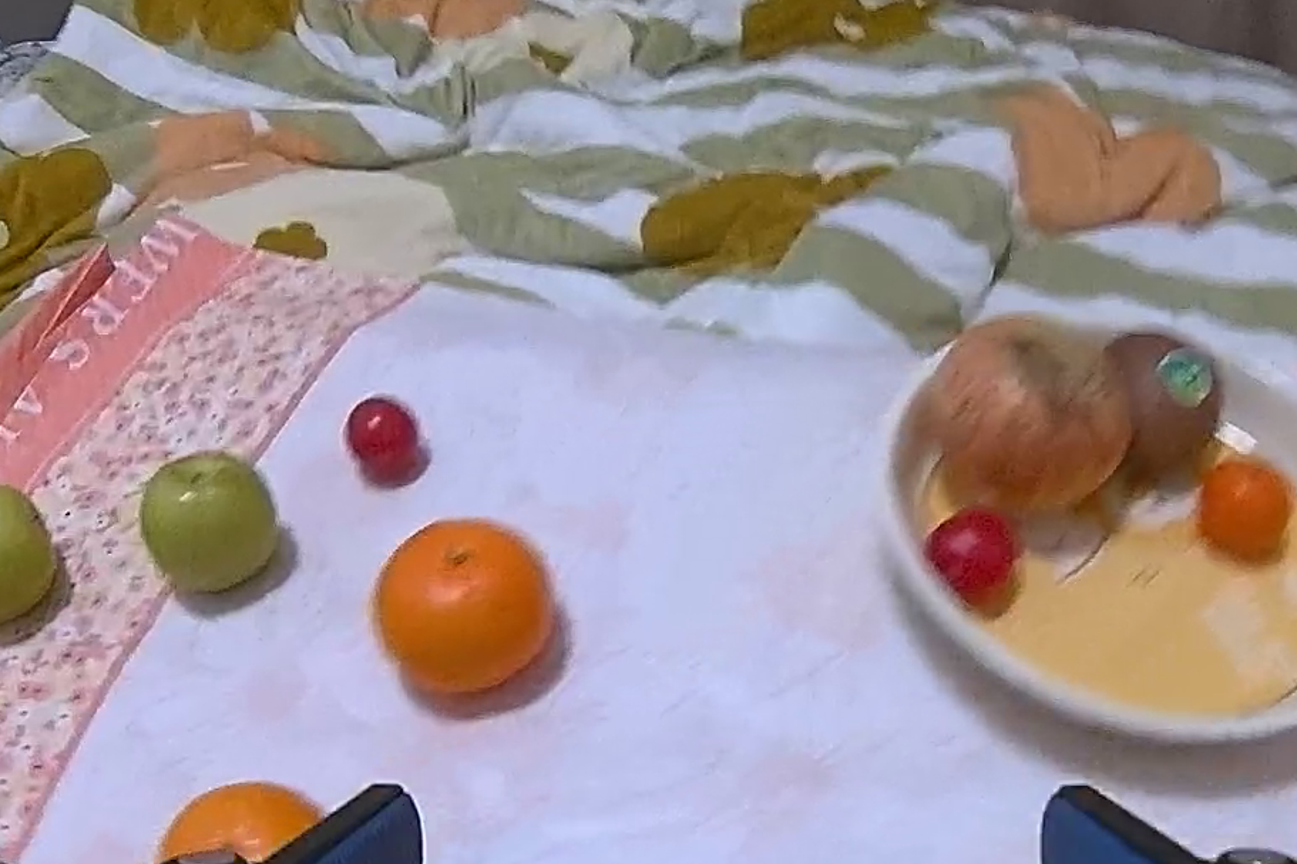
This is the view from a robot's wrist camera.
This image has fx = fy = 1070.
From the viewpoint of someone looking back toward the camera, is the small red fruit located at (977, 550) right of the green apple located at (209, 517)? no
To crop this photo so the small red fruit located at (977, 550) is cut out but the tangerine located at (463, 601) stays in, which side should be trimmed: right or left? right
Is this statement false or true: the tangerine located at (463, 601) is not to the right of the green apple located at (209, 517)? false
